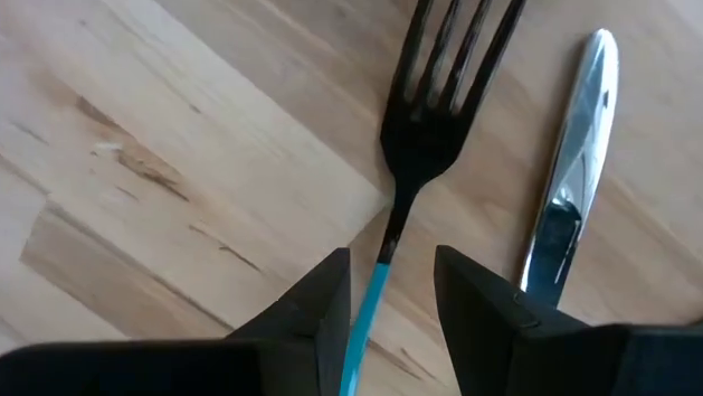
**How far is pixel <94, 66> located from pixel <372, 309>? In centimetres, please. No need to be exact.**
13 centimetres.

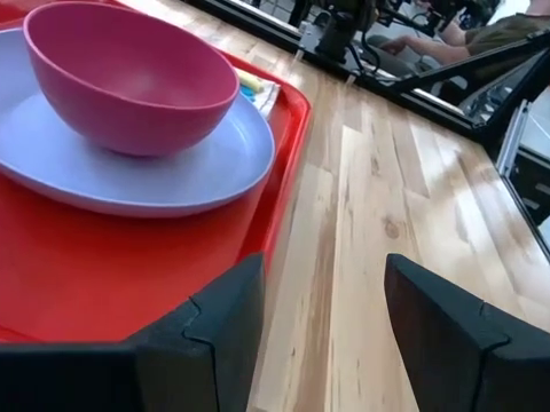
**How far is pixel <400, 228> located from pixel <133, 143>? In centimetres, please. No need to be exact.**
28 centimetres.

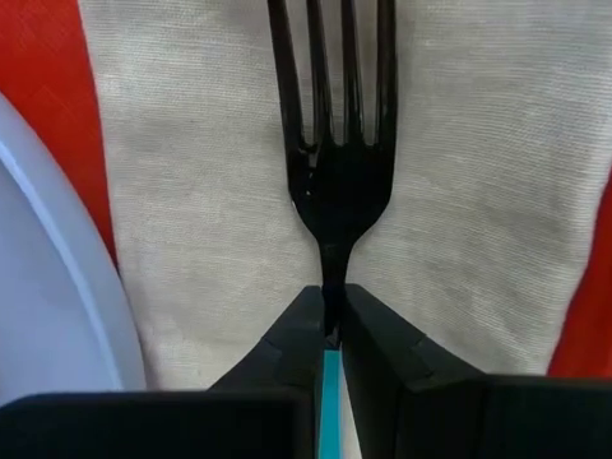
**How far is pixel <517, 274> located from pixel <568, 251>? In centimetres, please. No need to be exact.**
1 centimetre.

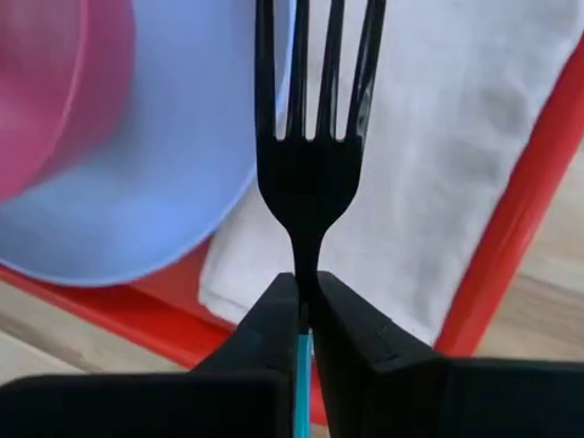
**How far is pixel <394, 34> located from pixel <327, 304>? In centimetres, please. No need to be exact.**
15 centimetres.

